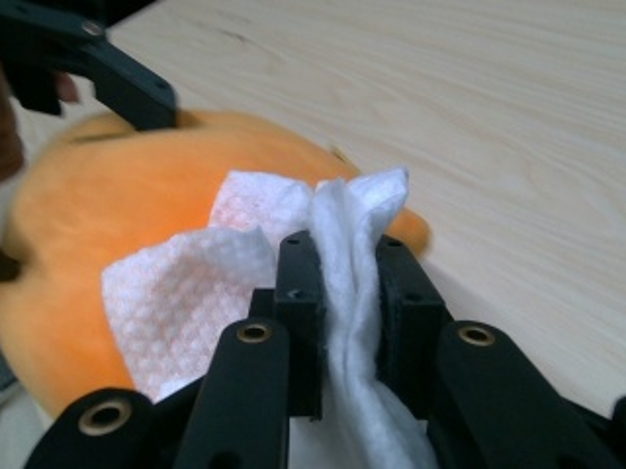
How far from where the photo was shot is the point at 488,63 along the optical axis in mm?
275

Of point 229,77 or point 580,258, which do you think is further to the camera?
point 229,77

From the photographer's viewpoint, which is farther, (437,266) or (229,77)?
(229,77)

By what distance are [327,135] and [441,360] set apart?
0.714 ft

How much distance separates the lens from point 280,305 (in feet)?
0.242

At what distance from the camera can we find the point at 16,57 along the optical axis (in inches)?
5.87

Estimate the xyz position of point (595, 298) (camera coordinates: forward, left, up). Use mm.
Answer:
(166, -108, -24)

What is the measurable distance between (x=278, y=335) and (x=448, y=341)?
27mm

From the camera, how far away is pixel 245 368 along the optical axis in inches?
2.34

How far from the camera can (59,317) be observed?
120 mm

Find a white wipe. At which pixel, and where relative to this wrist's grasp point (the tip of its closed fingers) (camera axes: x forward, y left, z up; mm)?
[249, 258], offset (-10, 20, 1)

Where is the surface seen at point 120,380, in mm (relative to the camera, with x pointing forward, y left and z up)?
(99, 46, -35)

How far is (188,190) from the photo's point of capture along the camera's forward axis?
13.1cm

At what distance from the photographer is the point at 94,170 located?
0.428ft

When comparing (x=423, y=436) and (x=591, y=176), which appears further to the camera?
(x=591, y=176)

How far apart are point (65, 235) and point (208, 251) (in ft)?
0.199

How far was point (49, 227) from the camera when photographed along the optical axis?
0.129 m

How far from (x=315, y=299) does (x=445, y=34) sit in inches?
11.72
